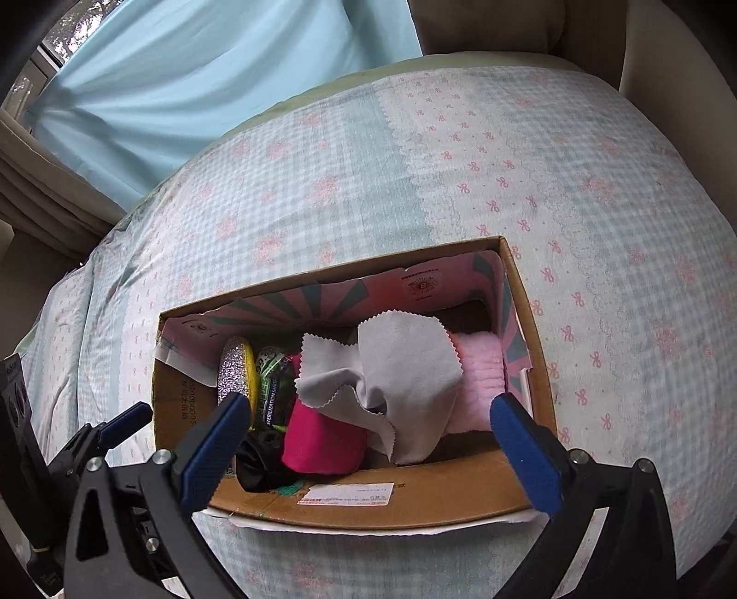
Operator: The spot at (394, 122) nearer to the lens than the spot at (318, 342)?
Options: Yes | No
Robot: No
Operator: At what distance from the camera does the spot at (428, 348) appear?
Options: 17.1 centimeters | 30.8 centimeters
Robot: 17.1 centimeters
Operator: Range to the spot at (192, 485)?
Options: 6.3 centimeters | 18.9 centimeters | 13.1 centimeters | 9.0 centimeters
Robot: 6.3 centimeters
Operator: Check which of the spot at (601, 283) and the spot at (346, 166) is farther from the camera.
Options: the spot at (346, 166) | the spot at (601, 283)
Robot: the spot at (346, 166)
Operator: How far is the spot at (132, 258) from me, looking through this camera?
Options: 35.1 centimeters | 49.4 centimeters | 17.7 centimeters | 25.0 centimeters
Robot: 49.4 centimeters
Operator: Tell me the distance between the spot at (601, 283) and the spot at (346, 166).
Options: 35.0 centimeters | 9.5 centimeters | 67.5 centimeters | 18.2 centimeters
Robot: 35.0 centimeters
